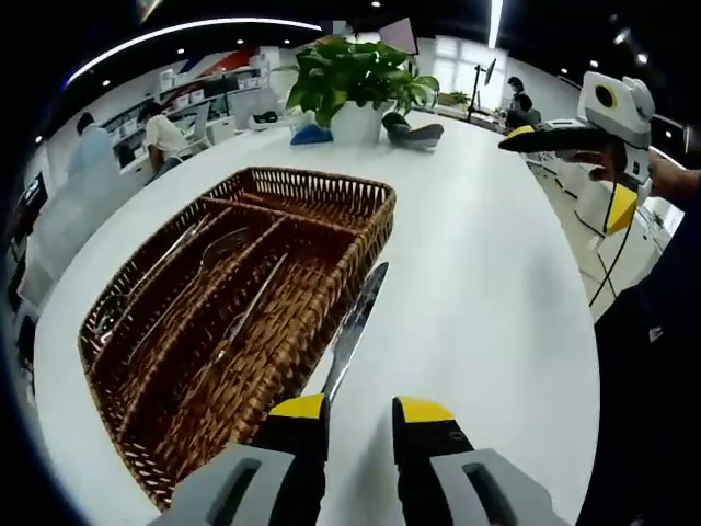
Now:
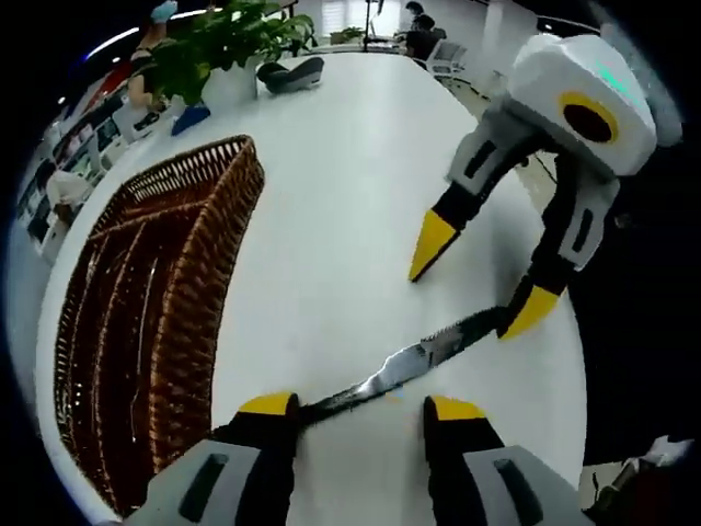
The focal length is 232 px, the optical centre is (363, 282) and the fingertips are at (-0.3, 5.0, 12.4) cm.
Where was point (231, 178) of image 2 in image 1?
[379, 220]
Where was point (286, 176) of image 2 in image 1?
[409, 235]
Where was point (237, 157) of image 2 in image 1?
[384, 204]
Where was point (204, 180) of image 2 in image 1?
[335, 205]
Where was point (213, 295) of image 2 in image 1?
[340, 310]
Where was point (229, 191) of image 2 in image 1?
[375, 231]
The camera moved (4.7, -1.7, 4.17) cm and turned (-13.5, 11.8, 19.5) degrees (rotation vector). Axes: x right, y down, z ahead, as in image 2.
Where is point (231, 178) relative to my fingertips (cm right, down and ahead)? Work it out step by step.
In image 1: (379, 220)
Lens distortion: too large to triangulate
Depth: about 14.2 cm
Right of the camera: about -10.0 cm
Down from the camera: about -8.0 cm
From the fingertips = (right, down, depth) - fingertips = (-10.0, -8.0, 14.2) - (-0.3, 5.0, 12.4) = (-9.7, -13.0, 1.8) cm
Between the fingers? no
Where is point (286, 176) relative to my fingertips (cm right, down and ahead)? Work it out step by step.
In image 1: (409, 235)
Lens distortion: too large to triangulate
Depth: about 20.8 cm
Right of the camera: about -7.8 cm
Down from the camera: about -10.7 cm
From the fingertips = (right, down, depth) - fingertips = (-7.8, -10.7, 20.8) - (-0.3, 5.0, 12.4) = (-7.5, -15.7, 8.4) cm
Between the fingers? no
